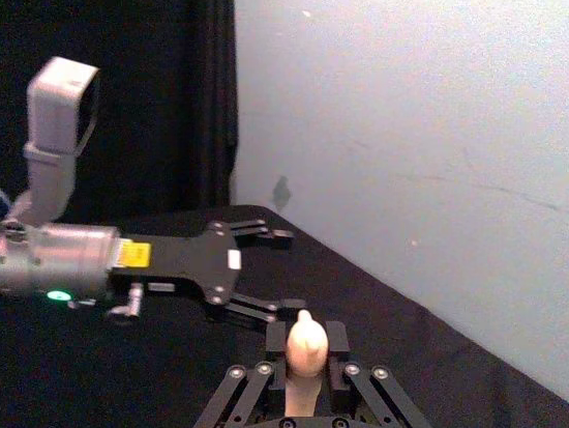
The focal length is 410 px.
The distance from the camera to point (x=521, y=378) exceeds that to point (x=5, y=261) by 129 mm.
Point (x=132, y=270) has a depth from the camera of 303 mm.
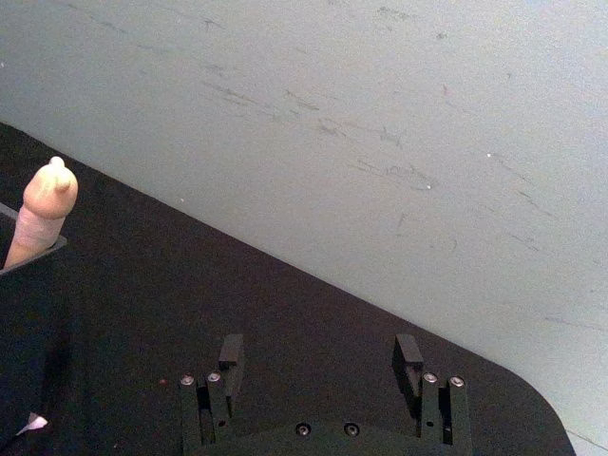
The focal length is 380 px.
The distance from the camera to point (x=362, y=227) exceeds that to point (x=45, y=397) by 182 mm.
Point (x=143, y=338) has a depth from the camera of 295 mm.
